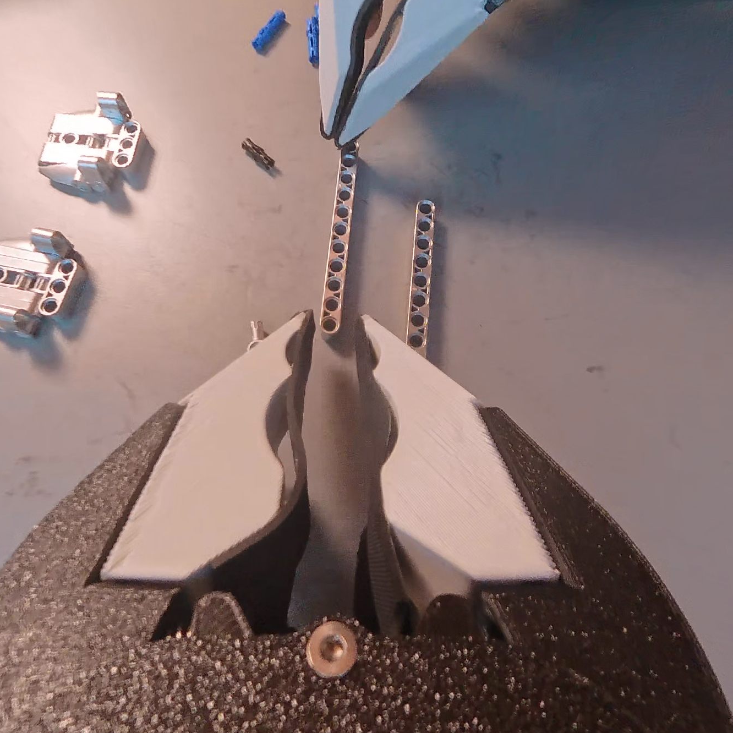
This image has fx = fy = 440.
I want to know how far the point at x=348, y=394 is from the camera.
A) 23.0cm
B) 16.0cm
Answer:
B)
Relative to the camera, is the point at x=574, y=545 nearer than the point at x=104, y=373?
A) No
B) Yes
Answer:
B)
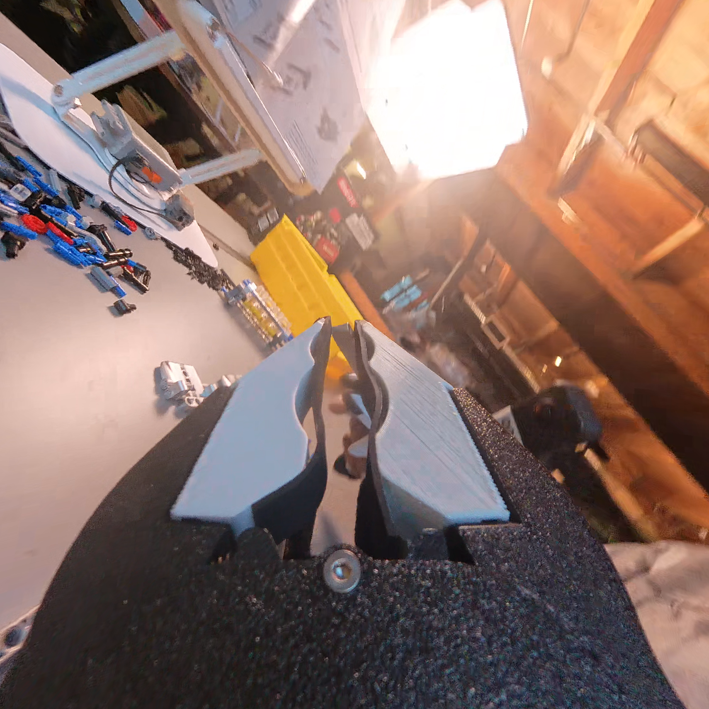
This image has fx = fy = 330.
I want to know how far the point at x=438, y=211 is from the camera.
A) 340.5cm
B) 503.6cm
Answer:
B)
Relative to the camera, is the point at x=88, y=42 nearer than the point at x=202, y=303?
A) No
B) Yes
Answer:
A)
